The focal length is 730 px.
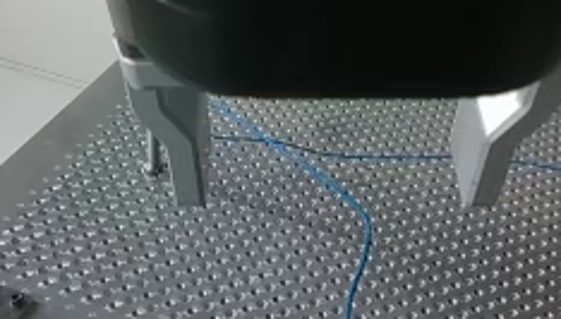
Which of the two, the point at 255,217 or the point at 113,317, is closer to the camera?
the point at 113,317

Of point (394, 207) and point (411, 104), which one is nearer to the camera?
point (394, 207)

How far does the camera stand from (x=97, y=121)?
77.7cm

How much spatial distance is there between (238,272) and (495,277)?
0.232m

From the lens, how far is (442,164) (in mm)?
783

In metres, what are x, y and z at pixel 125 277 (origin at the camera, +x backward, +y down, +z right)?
(-0.614, 0.099, -0.130)

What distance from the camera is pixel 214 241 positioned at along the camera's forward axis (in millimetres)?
657

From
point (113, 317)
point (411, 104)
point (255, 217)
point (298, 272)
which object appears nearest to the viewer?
point (113, 317)

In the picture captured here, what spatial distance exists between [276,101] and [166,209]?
0.729 feet

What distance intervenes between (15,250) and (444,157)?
44.7cm

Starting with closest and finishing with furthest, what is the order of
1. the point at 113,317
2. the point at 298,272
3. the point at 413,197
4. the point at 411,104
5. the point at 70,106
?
the point at 113,317, the point at 298,272, the point at 413,197, the point at 70,106, the point at 411,104

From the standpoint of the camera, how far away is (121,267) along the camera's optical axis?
62.1 cm

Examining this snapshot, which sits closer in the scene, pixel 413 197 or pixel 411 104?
pixel 413 197

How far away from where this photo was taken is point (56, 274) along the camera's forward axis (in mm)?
607

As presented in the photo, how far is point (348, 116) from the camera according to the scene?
836 millimetres

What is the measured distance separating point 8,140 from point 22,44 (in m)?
0.310

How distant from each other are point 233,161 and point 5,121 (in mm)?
1277

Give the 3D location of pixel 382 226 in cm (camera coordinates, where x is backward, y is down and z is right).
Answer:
(-69.6, 6.4, 9.7)

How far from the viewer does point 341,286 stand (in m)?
0.630

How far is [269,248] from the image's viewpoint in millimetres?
657

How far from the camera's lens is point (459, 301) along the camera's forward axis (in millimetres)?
633

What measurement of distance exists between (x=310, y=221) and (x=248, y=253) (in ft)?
0.244

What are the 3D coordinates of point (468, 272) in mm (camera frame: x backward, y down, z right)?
(-660, 102, 170)
